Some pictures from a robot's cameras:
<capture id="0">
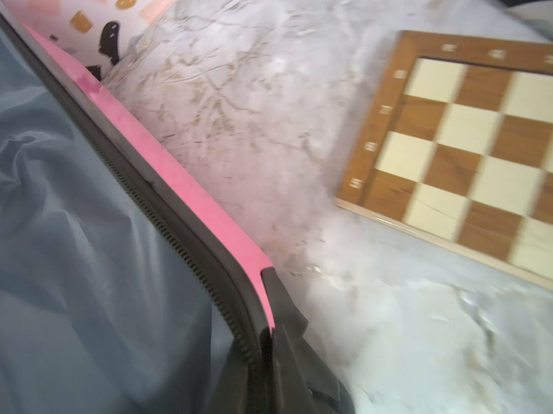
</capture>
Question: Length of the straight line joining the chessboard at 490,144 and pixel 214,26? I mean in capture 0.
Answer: 28 centimeters

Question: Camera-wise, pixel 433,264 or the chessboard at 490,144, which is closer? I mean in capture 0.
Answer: The chessboard at 490,144

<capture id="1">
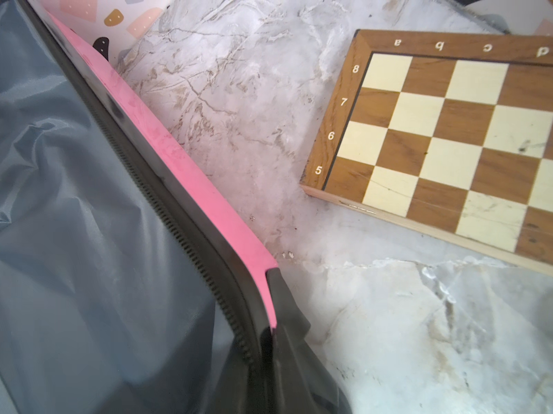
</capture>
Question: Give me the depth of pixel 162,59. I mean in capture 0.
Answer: 27 centimeters

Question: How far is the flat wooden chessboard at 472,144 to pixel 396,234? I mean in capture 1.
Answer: 7 centimeters

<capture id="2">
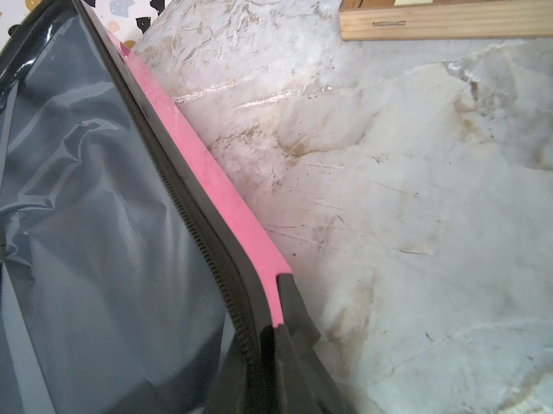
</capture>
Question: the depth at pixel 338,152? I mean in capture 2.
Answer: 21 centimeters

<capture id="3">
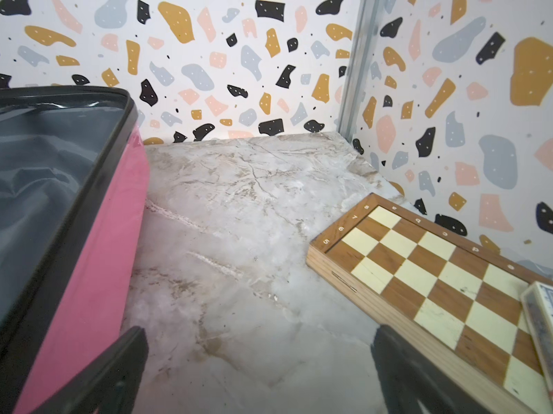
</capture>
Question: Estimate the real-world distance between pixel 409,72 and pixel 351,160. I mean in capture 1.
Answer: 7 centimeters

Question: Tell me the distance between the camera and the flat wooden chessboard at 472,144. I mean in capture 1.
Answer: 14 centimeters

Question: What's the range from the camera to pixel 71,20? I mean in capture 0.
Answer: 27 centimeters

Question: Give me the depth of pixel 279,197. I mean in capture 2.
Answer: 22 centimeters

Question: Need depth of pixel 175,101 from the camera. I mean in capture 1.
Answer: 26 centimeters

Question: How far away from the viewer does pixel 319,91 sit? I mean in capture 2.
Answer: 23 centimeters

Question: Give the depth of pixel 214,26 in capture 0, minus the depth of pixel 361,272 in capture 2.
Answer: 8 centimeters

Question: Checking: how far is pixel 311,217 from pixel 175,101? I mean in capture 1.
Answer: 21 centimeters

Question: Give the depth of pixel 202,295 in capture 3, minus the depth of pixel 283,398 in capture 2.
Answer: 15 centimeters

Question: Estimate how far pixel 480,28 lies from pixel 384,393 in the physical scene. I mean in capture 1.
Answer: 26 centimeters

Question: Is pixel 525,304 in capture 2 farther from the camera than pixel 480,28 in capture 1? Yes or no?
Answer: No

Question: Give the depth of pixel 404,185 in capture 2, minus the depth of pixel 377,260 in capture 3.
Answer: -3 centimeters

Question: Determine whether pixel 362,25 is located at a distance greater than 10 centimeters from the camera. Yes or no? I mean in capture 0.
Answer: Yes

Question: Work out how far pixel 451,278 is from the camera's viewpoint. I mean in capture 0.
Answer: 16 centimeters

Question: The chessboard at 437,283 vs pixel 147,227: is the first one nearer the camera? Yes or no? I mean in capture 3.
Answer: Yes

